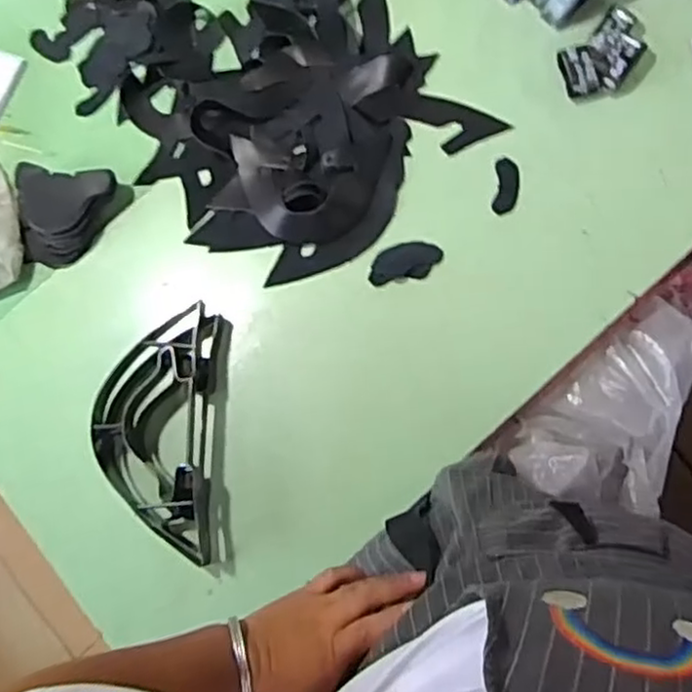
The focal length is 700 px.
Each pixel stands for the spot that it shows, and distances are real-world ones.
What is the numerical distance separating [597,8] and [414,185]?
1.050 feet

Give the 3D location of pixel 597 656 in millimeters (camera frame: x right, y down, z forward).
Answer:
(94, 116, 262)

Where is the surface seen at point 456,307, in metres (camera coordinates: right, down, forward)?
(0.133, -0.046, 0.837)

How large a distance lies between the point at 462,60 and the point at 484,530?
629 mm

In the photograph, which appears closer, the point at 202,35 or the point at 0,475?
the point at 0,475

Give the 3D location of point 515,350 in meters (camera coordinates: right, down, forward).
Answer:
(0.198, 0.005, 0.819)

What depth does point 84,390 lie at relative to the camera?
2.783 ft

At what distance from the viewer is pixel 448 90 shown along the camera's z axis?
897 millimetres

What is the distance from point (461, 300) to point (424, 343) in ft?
0.225

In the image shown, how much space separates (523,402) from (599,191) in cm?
27.8

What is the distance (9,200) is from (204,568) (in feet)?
1.806

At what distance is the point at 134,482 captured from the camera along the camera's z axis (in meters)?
0.803

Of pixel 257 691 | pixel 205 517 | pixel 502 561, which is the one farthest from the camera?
pixel 205 517

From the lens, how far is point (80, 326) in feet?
2.867

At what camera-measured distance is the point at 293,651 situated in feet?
1.701

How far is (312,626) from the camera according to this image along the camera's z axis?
0.532 metres

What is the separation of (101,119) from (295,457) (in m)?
0.535

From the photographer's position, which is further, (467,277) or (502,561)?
(467,277)

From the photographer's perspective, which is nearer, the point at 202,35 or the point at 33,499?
the point at 33,499

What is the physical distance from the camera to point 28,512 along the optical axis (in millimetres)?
827

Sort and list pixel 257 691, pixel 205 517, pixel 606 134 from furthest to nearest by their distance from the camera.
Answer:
pixel 606 134
pixel 205 517
pixel 257 691

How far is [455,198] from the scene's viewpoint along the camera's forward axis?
0.866 meters

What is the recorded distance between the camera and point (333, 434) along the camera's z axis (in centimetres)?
81.8
